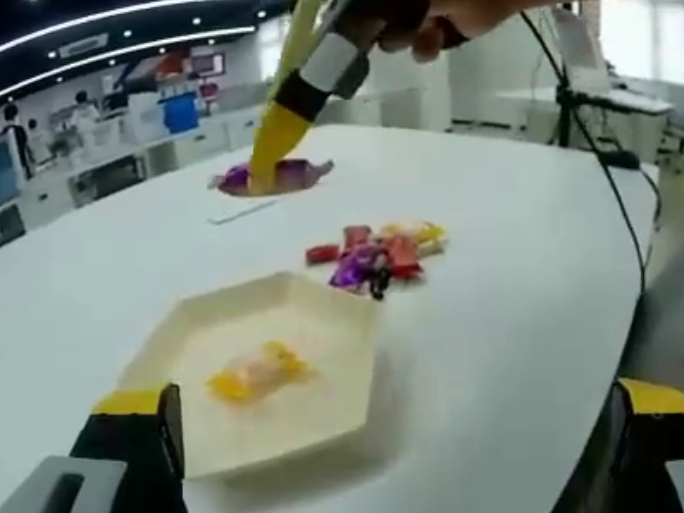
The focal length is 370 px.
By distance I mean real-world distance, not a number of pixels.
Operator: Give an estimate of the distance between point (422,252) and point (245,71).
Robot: It comes to 6357 millimetres.
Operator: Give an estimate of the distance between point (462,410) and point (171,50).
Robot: It comes to 6990 millimetres.
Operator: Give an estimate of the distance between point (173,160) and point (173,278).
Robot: It comes to 2222 millimetres.
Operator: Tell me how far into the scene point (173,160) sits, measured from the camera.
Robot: 2319 millimetres.
